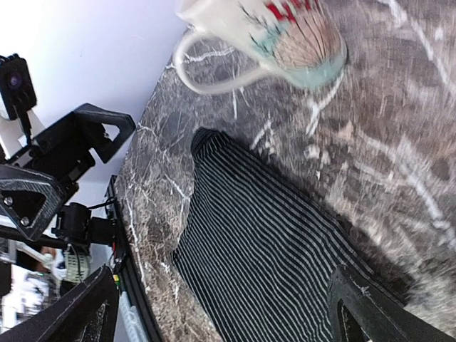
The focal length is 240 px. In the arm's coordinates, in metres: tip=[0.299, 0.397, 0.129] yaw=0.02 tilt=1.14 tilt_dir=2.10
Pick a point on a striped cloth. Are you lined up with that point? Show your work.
Striped cloth: at (257, 256)
Going straight down, the gripper lands at: (330, 283)
Offset right in the image ~ -0.064 m
Offset up in the image ~ 0.030 m
Image right, in the arm's axes = (cos(yaw), sin(yaw)) = (cos(0.02), sin(0.02)) = (1.000, 0.020)
Image up, in the arm's axes = (-sin(yaw), cos(yaw)) = (-0.020, 1.000)
Move = offset right * image right + offset up * image up = -0.064 * (1.000, 0.020) + 0.030 * (-0.020, 1.000) = (-0.065, 0.029) m
Goal = tip + move = (0.299, 0.397) + (-0.065, 0.029) = (0.234, 0.426) m
Distance to move = sqrt((-0.065)**2 + 0.029**2) = 0.071 m
Lined up (within 0.02 m)? 0.071 >= 0.02, so no
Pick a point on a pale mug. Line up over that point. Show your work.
Pale mug: at (295, 43)
Going straight down, the gripper lands at: (330, 283)
Offset right in the image ~ 0.042 m (measured parallel to the ground, though from here the point appears left of the landing spot)
Offset up in the image ~ 0.163 m
Image right, in the arm's axes = (cos(yaw), sin(yaw)) = (cos(0.02), sin(0.02)) = (1.000, 0.020)
Image up, in the arm's axes = (-sin(yaw), cos(yaw)) = (-0.020, 1.000)
Move = offset right * image right + offset up * image up = 0.042 * (1.000, 0.020) + 0.163 * (-0.020, 1.000) = (0.039, 0.164) m
Goal = tip + move = (0.299, 0.397) + (0.039, 0.164) = (0.338, 0.561) m
Distance to move = sqrt(0.039**2 + 0.164**2) = 0.169 m
Lined up to begin with (within 0.02 m)? 0.169 >= 0.02, so no
